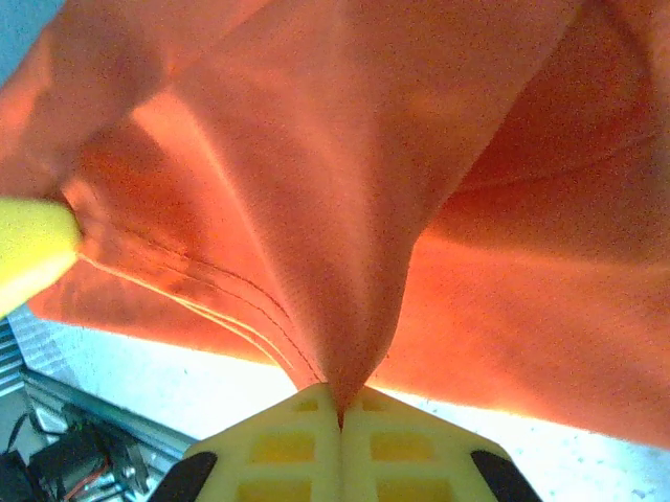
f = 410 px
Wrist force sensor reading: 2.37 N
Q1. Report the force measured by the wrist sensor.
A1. 2.37 N

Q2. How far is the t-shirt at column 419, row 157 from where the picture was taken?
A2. Roughly 12.4 cm.

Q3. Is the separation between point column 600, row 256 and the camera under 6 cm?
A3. No.

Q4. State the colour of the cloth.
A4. The cloth is orange.

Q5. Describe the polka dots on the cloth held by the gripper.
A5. No polka dots; the cloth is plain

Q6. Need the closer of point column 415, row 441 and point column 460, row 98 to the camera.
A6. Point column 415, row 441 is nearer.

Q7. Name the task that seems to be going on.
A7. Handling or folding cloth

